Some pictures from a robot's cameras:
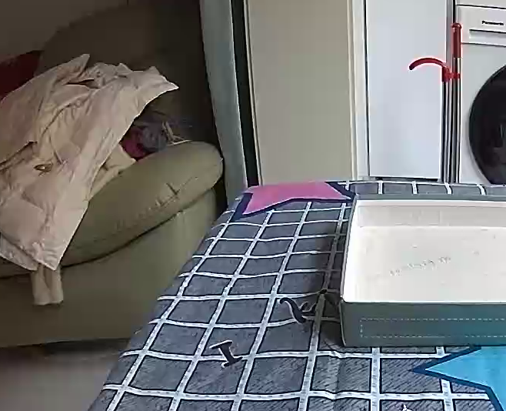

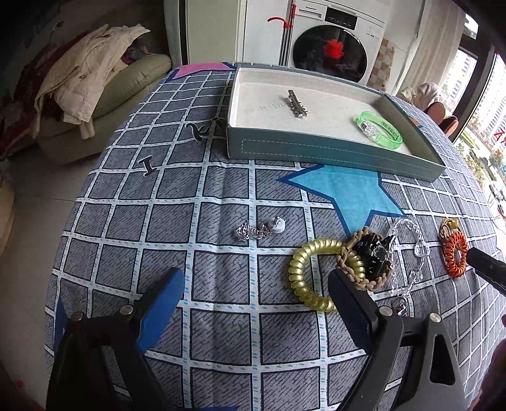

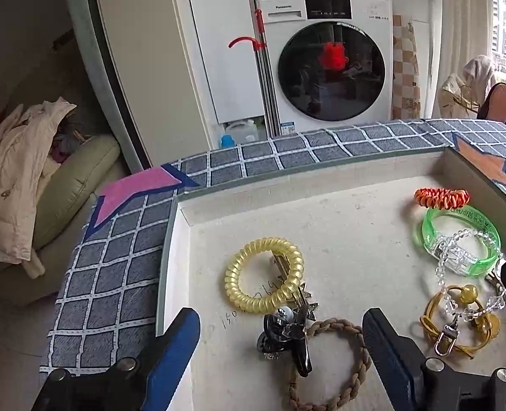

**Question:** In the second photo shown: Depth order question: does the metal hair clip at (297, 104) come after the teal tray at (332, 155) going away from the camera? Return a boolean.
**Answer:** true

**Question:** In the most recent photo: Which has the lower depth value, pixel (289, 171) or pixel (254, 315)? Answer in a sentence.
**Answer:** When pixel (289, 171) and pixel (254, 315) are compared by distance to the camera, the closer is pixel (254, 315).

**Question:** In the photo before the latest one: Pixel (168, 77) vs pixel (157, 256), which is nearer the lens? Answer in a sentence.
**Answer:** Between pixel (168, 77) and pixel (157, 256), the one that comes first in depth is pixel (157, 256).

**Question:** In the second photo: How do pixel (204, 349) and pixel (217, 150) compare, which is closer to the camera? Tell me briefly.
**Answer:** Depth-wise, of pixel (204, 349) and pixel (217, 150), the nearer is pixel (204, 349).

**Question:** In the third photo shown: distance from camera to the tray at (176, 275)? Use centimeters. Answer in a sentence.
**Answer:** The tray at (176, 275) lies at roughly 18.3 cm from the camera.

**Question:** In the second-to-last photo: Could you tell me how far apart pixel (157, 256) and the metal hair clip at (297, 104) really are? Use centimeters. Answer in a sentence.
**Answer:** Taking depth into account, pixel (157, 256) and the metal hair clip at (297, 104) are 23.9 cm apart.

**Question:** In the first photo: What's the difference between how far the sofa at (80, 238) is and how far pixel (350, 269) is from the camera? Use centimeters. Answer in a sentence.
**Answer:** The front-to-back separation from pixel (350, 269) back to the sofa at (80, 238) is 69.9 cm.

